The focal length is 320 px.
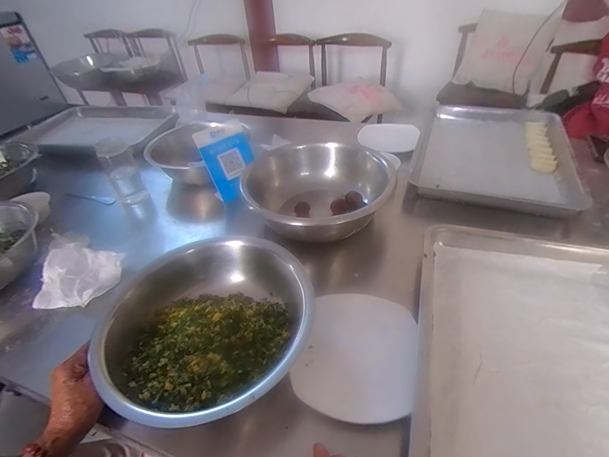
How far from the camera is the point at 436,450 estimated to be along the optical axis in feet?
1.182

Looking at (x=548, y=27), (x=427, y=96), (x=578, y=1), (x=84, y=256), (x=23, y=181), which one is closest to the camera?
(x=84, y=256)

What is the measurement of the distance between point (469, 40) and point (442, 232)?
1772mm

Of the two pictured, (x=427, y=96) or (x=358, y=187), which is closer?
(x=358, y=187)

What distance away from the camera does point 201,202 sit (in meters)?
0.841

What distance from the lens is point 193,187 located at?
820 mm

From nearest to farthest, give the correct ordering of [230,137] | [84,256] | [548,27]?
[84,256] < [230,137] < [548,27]

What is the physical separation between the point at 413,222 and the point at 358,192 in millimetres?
174

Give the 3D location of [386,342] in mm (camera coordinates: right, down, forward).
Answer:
(120, 168, 475)

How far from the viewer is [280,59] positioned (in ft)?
6.701

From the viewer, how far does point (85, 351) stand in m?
0.417

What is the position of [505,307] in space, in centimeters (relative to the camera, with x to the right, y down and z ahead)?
(31.1, 12.2, 49.9)

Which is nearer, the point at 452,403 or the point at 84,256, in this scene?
the point at 452,403

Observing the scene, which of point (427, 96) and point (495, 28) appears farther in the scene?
point (427, 96)

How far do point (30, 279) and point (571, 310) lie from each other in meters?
0.925

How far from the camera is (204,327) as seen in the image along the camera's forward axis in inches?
17.50

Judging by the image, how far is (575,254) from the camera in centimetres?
53.2

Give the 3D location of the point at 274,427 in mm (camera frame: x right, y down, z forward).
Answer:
(-42, 281, 457)

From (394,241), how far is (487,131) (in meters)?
0.505

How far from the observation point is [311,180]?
765mm

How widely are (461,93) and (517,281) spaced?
1.713 m

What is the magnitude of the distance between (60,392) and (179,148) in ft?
2.592

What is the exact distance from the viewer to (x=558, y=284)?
0.524 meters
